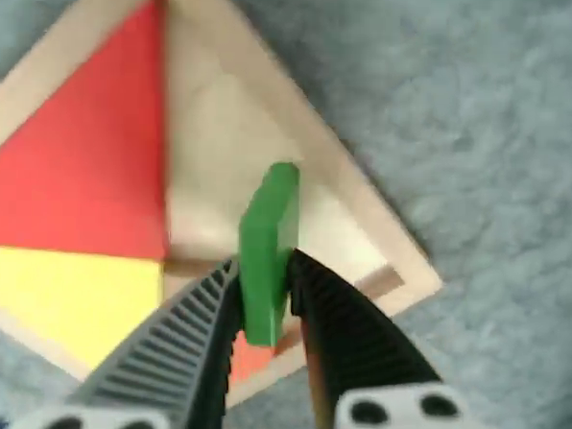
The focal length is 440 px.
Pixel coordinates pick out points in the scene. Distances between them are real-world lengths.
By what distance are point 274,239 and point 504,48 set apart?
0.072 m

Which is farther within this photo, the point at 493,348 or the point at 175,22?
the point at 493,348

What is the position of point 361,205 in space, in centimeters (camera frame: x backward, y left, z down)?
(-12.3, -2.1, -0.2)

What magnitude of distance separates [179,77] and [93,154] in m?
0.030

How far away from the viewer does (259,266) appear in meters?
0.101

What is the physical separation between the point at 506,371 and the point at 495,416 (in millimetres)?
29

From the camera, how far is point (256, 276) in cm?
10.2

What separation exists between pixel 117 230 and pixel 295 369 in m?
0.077

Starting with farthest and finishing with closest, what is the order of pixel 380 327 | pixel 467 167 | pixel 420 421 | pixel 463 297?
pixel 463 297 > pixel 467 167 > pixel 380 327 > pixel 420 421

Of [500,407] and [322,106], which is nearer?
[322,106]

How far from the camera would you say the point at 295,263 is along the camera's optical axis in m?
0.118

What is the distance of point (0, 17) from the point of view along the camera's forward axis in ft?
0.332

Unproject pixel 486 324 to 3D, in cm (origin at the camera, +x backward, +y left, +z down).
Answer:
(-15.5, -7.0, 3.9)

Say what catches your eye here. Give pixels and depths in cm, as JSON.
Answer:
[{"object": "red triangle", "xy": [83, 173], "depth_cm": 11.5}, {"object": "square wooden tray", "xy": [369, 237], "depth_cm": 12.8}]

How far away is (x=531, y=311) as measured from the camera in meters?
0.152

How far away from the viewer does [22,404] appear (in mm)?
180

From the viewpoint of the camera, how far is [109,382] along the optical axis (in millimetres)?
81

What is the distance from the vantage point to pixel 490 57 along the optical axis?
106 mm
